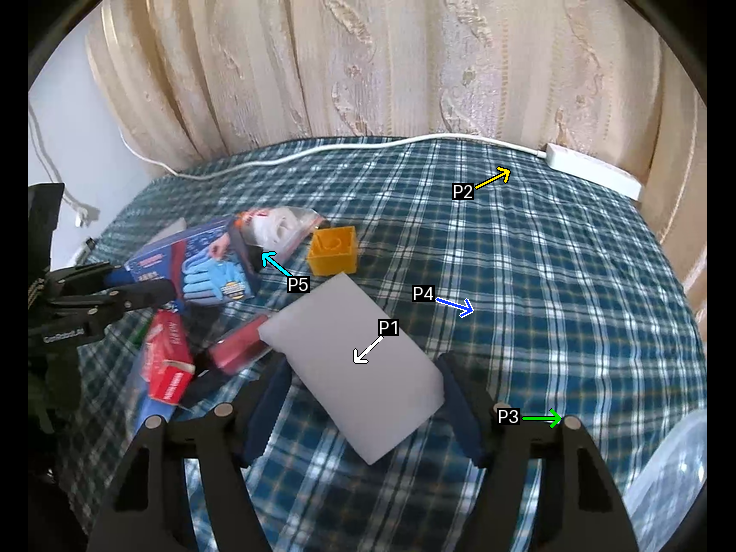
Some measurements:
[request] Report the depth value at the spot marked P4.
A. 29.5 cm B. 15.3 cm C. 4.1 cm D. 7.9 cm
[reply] B.
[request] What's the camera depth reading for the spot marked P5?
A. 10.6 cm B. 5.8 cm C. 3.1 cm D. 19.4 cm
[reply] D.
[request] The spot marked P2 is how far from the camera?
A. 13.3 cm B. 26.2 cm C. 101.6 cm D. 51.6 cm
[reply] B.
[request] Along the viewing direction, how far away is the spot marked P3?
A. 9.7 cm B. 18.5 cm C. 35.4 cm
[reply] A.
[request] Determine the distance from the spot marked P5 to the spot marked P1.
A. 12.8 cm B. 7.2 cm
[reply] A.
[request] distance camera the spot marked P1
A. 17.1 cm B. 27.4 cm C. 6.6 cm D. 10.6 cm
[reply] D.
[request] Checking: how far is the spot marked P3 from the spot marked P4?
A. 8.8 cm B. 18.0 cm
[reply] A.
